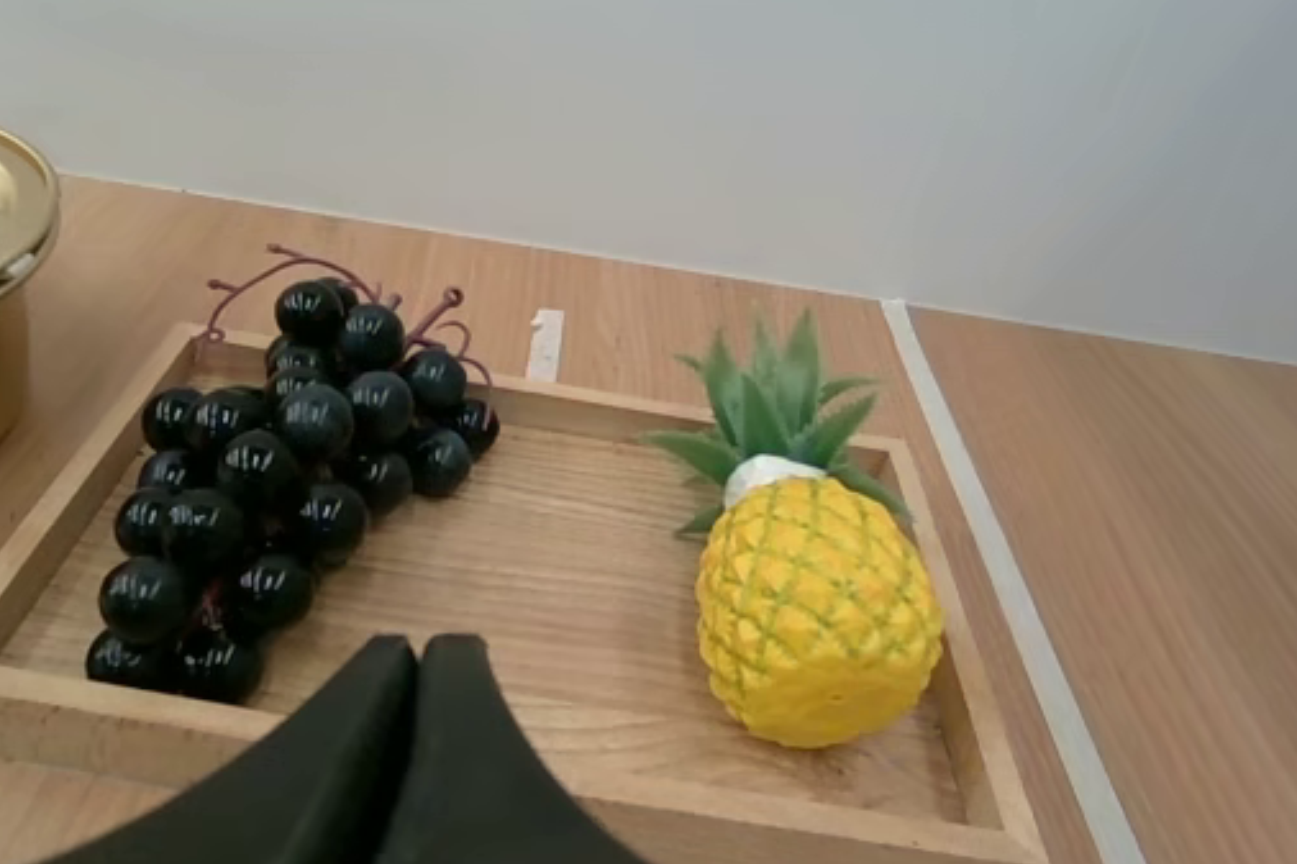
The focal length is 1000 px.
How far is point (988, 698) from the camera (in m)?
0.260
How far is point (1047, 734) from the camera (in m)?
0.282
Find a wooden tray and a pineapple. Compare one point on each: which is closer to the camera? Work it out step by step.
Wooden tray: pixel (557, 557), depth ~ 30.4 cm
Pineapple: pixel (818, 631), depth ~ 22.4 cm
Comparison: 22.4 < 30.4
Closer to the camera: pineapple
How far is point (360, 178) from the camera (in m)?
0.476
